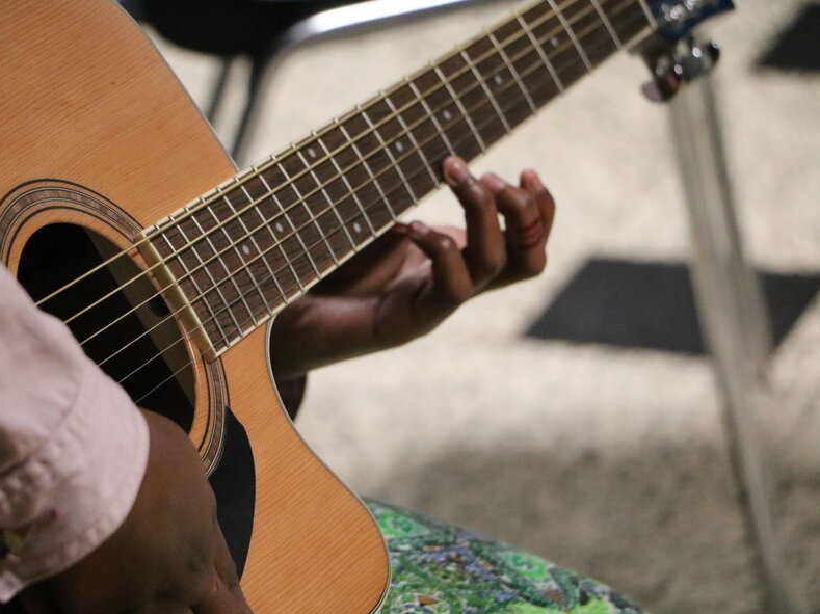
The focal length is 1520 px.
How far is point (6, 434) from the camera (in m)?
0.495
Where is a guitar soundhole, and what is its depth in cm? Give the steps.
Position in the image: (111, 317)
Edges: (38, 230), (192, 423)
Span in the image = √((192 − 38)² + (423 − 230)²) = 247 px
True span ≈ 9.6 cm
Depth = focal length × true span ÷ span in the image = 1520 × 9.6 ÷ 247 = 59.1 cm
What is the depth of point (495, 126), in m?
0.714
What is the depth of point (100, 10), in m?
0.628
